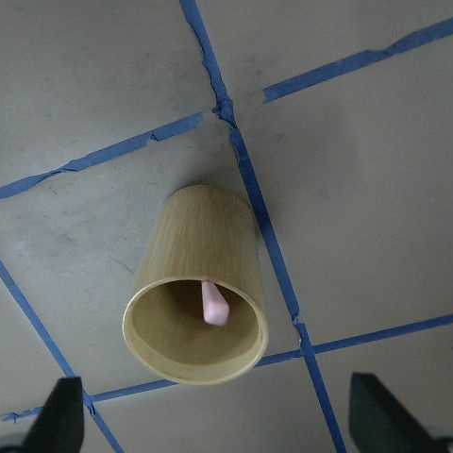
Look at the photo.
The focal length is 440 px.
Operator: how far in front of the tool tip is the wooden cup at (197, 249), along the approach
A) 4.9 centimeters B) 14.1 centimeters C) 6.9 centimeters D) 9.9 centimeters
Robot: D
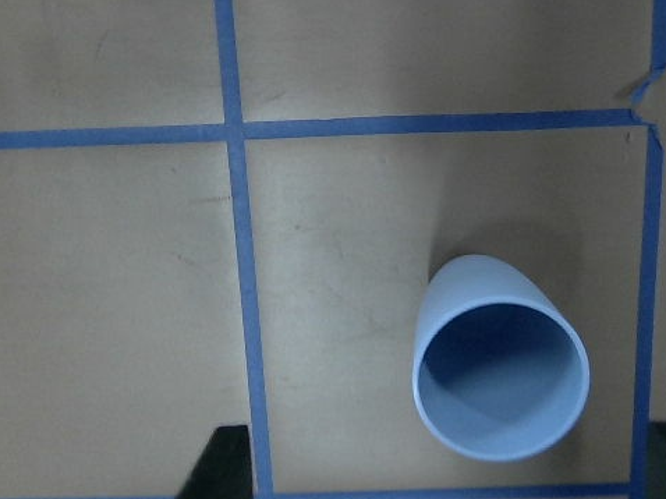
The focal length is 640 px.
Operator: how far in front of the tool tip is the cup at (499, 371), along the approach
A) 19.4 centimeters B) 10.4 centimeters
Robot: A
